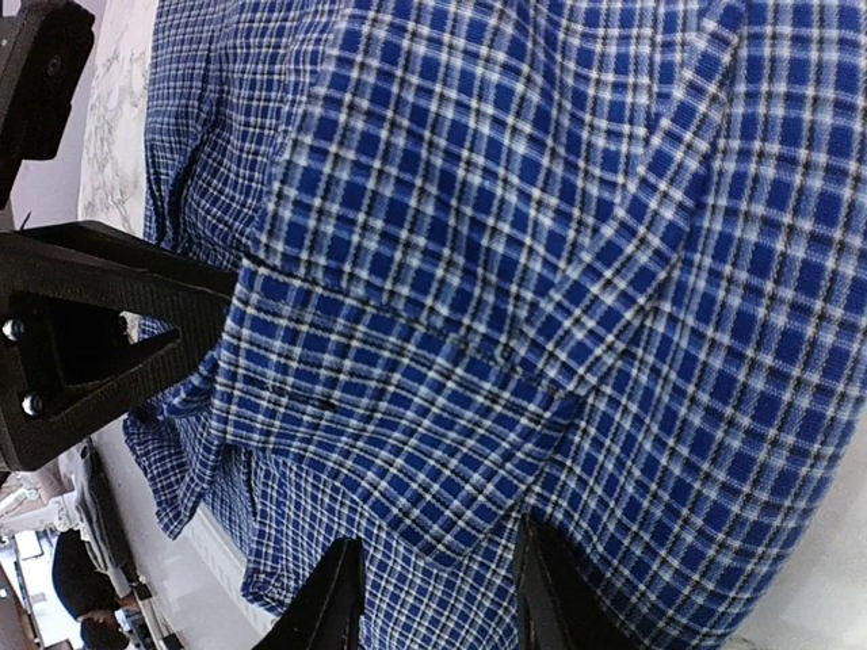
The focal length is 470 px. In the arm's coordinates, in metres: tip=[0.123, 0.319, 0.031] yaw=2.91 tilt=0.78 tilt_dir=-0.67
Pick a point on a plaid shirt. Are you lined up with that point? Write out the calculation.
Plaid shirt: at (543, 243)
Going straight down, the gripper lands at: (442, 547)
Error right in the image ≈ 0.021 m
Error up in the image ≈ 0.067 m
Image right, in the arm's axes = (cos(yaw), sin(yaw)) = (cos(2.91), sin(2.91)) = (-0.973, 0.230)
Image up, in the arm's axes = (-sin(yaw), cos(yaw)) = (-0.230, -0.973)
Move = error right × image right + error up × image up = 0.021 × (-0.973, 0.230) + 0.067 × (-0.230, -0.973) = (-0.036, -0.060) m
Goal = tip + move = (0.123, 0.319) + (-0.036, -0.060) = (0.087, 0.259) m
Distance to move = √((-0.036)² + (-0.060)²) = 0.070 m
Lined up (within 0.02 m)? 0.070 ≥ 0.02, so no
